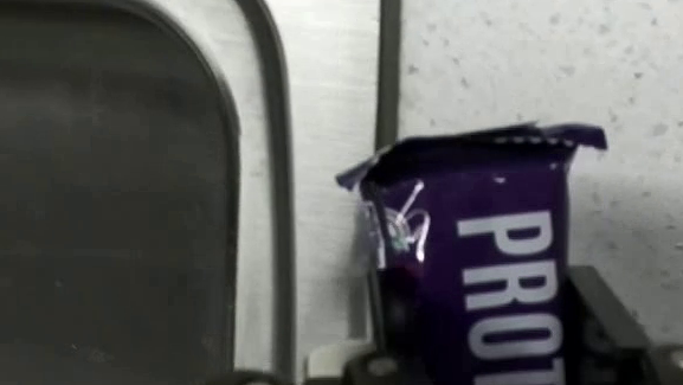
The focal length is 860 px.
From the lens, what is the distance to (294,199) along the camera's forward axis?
26.7 cm

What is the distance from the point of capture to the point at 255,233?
27.6cm

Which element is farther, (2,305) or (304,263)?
(2,305)

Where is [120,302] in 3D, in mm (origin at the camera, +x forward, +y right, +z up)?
(428, -111, -55)

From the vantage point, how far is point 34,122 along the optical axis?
414 mm

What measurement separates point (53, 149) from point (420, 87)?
0.745 ft

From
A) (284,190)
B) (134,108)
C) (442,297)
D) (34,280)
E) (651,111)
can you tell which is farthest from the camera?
(34,280)

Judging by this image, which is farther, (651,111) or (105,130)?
(105,130)

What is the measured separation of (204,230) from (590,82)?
21.7cm

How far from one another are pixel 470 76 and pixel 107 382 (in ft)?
0.909

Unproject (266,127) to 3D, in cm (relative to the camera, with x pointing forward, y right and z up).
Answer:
(26.9, -2.3, 2.0)

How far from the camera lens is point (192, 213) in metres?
0.411

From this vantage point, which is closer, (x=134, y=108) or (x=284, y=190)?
(x=284, y=190)

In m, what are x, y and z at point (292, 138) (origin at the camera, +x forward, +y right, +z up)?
(0.263, -0.015, 0.016)

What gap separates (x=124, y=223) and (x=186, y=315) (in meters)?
0.054

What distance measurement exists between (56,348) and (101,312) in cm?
3.5

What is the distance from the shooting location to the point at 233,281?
0.928 feet

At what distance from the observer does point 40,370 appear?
0.446 metres

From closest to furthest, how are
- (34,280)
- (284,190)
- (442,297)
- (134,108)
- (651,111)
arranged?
(442,297) < (651,111) < (284,190) < (134,108) < (34,280)

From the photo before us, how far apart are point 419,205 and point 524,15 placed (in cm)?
11.6

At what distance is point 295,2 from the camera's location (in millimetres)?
255

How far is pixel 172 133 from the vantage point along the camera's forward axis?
15.90 inches

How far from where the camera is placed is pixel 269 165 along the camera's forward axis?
0.271 m
